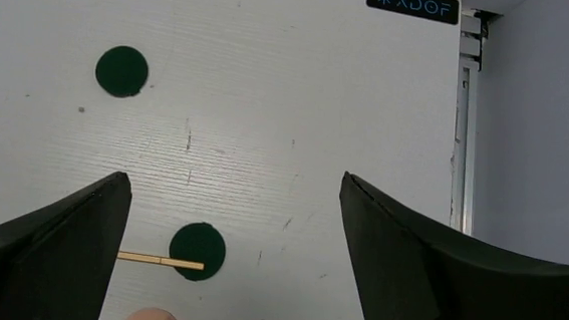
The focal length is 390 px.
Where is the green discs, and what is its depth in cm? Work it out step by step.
Location: (121, 72)
Opposite edges: (106, 91), (138, 51)
Size in pixels = sqrt((138 - 106)^2 + (91 - 51)^2) = 51 px
Physical size ≈ 5.3 cm
Distance = focal length * physical size / size in pixels = 390 * 5.3 / 51 = 40.5 cm
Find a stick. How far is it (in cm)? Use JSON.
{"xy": [159, 261], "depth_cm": 36.3}
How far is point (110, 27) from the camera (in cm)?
41.5
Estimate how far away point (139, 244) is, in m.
0.372
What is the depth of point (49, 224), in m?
0.094
